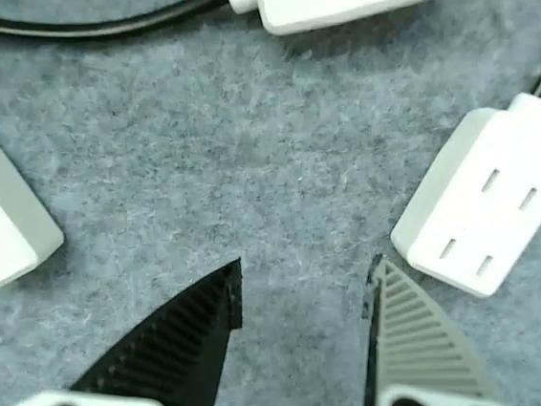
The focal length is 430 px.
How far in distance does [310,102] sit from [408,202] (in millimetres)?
44

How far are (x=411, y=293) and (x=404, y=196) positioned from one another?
0.120 ft

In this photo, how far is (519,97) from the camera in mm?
121

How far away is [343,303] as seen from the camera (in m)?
0.15

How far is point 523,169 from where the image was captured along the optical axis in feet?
0.38

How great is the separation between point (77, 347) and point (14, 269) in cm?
4.8

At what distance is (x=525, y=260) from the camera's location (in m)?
0.14

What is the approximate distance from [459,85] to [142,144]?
0.310 feet

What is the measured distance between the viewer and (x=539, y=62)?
123mm

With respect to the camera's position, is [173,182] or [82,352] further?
[82,352]

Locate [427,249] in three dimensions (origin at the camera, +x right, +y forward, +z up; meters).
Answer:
(0.044, 0.121, -0.013)

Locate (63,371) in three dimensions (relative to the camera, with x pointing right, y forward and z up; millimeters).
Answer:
(-78, 161, -64)

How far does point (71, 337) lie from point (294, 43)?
0.13 m

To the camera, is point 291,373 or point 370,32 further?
point 291,373

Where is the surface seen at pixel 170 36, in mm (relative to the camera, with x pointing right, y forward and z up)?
(-28, 122, 47)

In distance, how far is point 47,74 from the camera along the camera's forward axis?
0.13m

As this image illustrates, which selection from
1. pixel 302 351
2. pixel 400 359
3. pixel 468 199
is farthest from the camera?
pixel 302 351

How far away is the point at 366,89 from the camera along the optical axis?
0.13 m

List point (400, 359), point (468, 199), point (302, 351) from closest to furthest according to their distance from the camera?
point (400, 359) < point (468, 199) < point (302, 351)

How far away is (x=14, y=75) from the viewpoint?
126 millimetres

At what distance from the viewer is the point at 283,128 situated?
13.0 centimetres

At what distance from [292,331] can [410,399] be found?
0.08 metres

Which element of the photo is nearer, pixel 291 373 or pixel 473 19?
pixel 473 19
